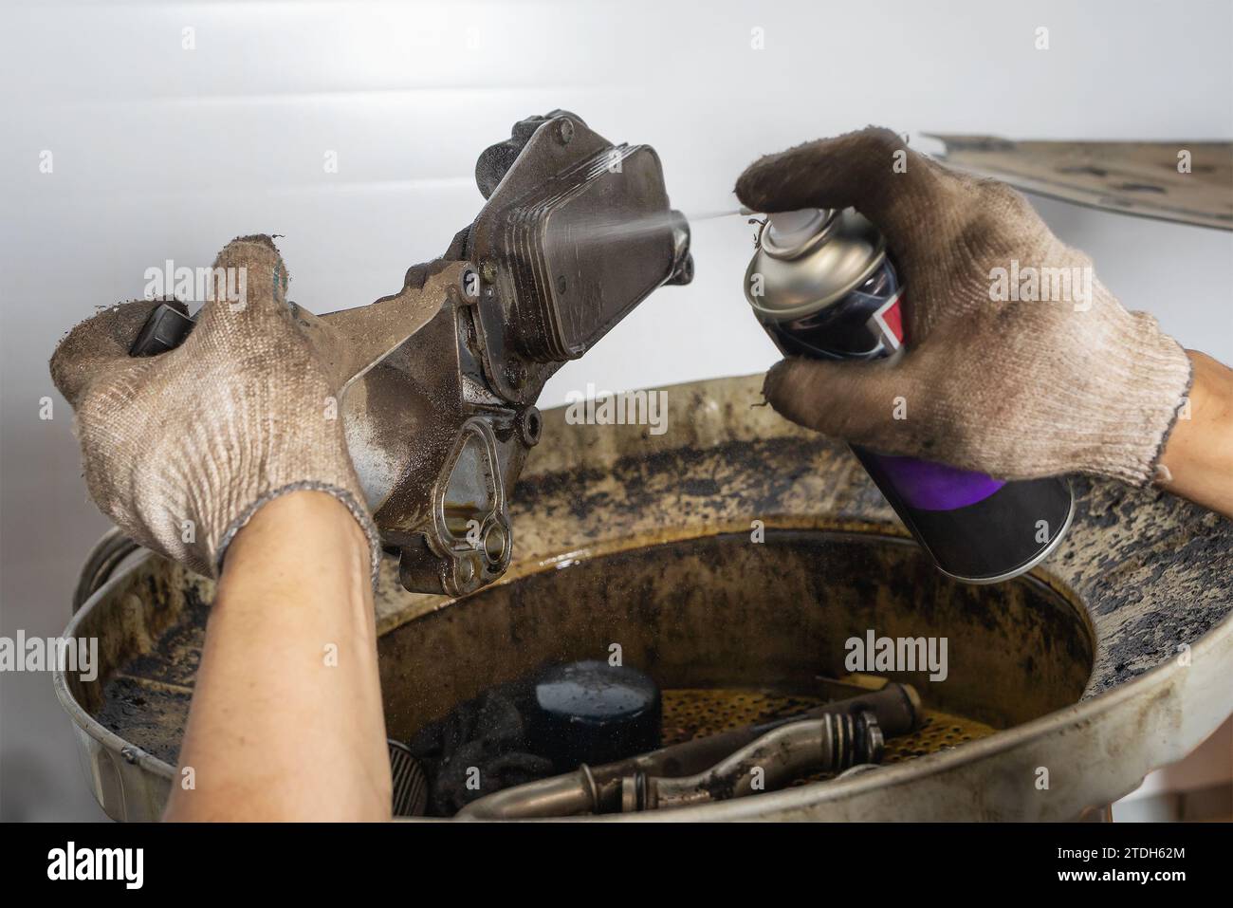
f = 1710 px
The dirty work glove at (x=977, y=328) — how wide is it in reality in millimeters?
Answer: Approximately 126 millimeters
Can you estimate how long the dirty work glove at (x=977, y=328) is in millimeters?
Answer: Approximately 226 millimeters
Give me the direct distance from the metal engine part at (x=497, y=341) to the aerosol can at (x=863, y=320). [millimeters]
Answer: Approximately 182 millimeters
